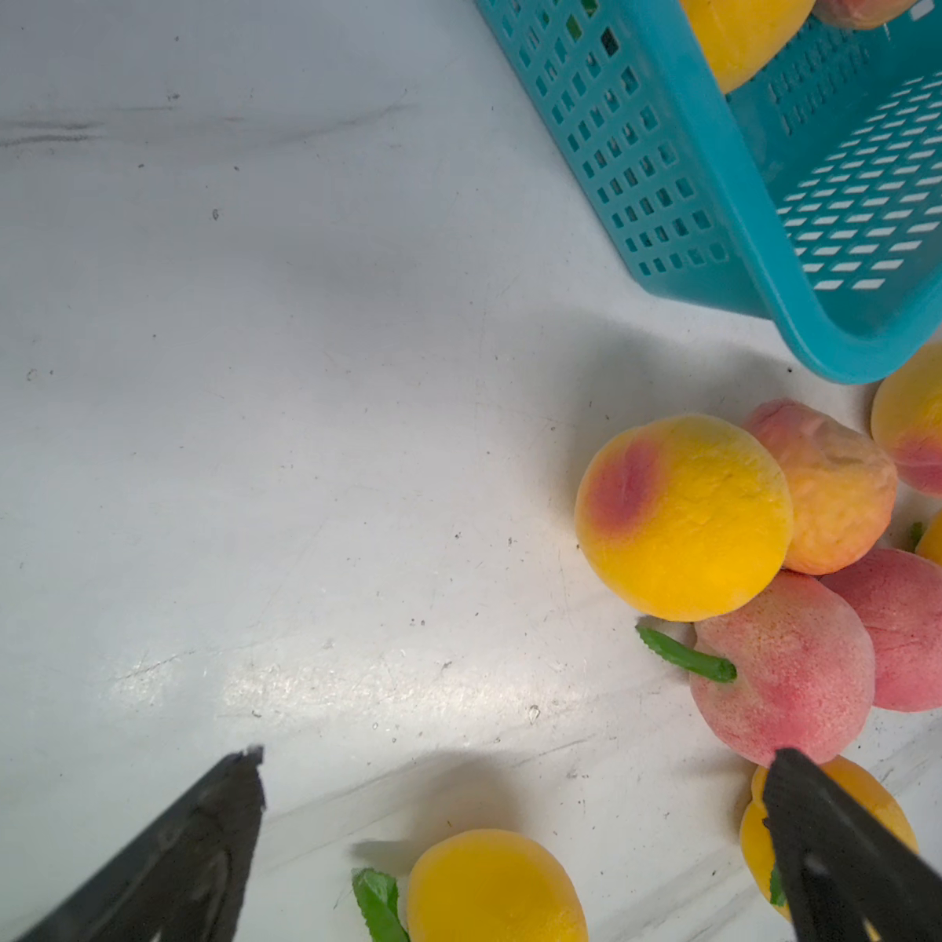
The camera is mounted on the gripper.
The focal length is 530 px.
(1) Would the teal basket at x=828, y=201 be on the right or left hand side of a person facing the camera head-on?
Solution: Left
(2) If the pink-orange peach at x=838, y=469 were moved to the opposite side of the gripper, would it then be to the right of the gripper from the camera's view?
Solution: No
